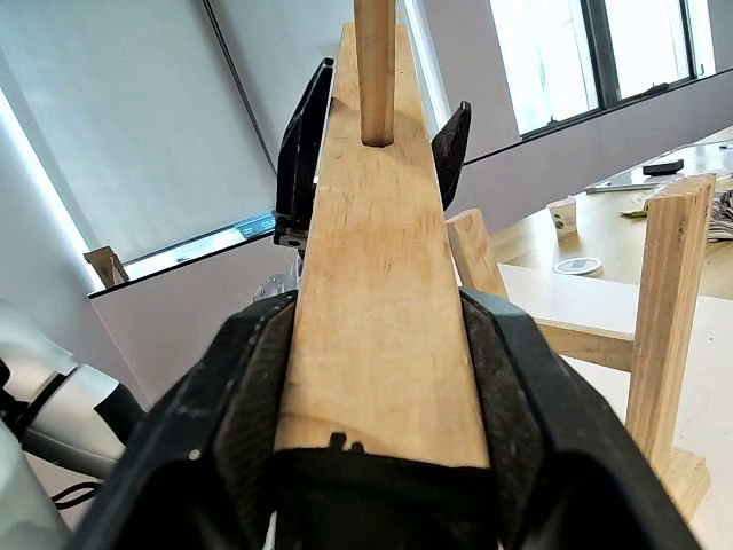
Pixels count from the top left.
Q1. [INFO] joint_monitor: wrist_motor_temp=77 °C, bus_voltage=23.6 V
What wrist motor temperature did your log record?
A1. The log recorded a wrist motor temperature of 77 °C.

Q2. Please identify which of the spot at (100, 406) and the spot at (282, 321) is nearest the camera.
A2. The spot at (282, 321)

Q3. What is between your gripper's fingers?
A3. A flat, pale wooden board

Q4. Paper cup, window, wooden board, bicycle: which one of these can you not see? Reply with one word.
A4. Bicycle

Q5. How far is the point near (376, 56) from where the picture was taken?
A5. 10.3 centimetres

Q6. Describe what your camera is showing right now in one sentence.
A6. A flat wooden board with an upright wooden piece on it is held up close between black gripper fingers, with a wooden frame on a white table, a paper cup, windows and part of a white robot arm around it.

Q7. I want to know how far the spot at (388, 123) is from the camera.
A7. 11.9 centimetres

